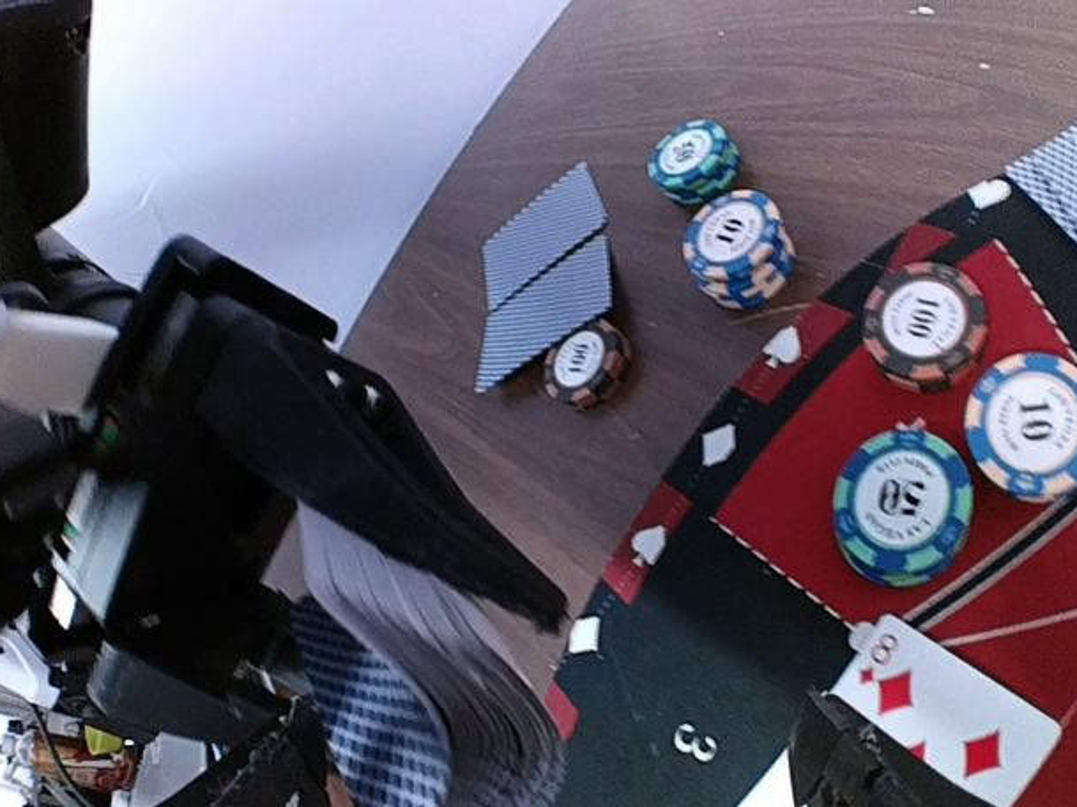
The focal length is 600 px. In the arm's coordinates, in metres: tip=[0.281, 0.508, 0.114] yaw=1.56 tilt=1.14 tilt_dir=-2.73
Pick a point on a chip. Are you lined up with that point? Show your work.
Chip: pixel (1033, 407)
Spot straight below the gripper: (775, 733)
Gap right in the image ≈ 0.095 m
Gap up in the image ≈ 0.064 m
Image right, in the arm's axes = (cos(yaw), sin(yaw)) = (cos(1.56), sin(1.56)) = (0.011, 1.000)
Image up, in the arm's axes = (-sin(yaw), cos(yaw)) = (-1.000, 0.011)
Move = gap right × image right + gap up × image up = 0.095 × (0.011, 1.000) + 0.064 × (-1.000, 0.011) = (-0.063, 0.096) m
New position = tip + move = (0.281, 0.508) + (-0.063, 0.096) = (0.218, 0.604) m
Distance to move = √((-0.063)² + 0.096²) = 0.115 m
Lined up (within 0.02 m)? 0.115 ≥ 0.02, so no
